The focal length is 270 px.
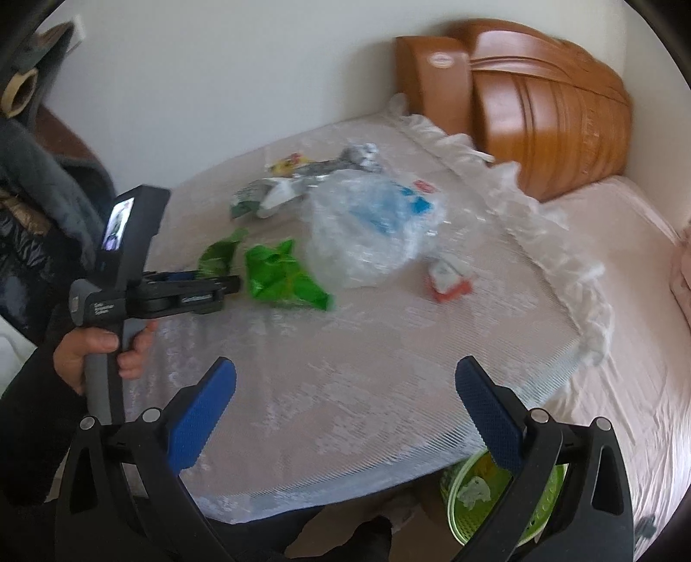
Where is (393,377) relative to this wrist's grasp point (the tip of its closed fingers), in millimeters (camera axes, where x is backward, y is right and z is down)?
(-84, 40, 42)

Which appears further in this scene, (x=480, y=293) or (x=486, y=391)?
(x=480, y=293)

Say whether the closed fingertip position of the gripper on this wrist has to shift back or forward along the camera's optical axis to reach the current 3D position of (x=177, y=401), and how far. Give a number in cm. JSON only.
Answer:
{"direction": "back", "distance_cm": 5.7}

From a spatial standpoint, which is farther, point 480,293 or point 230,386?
point 480,293

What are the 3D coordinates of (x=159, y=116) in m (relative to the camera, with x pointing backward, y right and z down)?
(-0.368, -0.383, -0.348)

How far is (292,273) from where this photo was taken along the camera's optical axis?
0.25m

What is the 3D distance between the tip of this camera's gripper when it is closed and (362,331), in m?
0.11

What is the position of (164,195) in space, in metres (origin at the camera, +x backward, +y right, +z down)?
(-0.168, -0.143, -0.071)

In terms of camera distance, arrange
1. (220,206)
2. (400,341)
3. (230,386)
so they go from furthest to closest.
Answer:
(220,206), (400,341), (230,386)

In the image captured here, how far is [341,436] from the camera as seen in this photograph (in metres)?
0.19

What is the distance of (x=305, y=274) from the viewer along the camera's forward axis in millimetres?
252

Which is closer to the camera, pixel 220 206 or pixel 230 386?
pixel 230 386

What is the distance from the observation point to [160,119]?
372 mm

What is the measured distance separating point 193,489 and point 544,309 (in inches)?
15.55

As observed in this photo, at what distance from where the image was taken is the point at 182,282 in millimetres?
189

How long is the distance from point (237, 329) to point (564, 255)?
38.3 cm

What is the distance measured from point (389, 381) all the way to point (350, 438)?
5.8 centimetres

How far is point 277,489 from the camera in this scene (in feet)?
0.56

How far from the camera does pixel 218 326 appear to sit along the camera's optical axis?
10.62 inches

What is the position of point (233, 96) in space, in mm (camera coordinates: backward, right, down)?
(-405, -225, -381)

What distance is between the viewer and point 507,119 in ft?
1.48

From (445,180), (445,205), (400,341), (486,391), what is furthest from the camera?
(445,180)

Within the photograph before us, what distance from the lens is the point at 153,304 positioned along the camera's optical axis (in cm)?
16.0

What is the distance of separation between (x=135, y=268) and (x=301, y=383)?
0.551 ft

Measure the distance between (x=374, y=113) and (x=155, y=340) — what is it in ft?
2.03

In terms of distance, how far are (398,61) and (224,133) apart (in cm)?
40.0

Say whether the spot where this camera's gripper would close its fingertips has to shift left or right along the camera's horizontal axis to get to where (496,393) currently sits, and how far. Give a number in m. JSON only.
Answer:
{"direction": "right", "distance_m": 0.052}
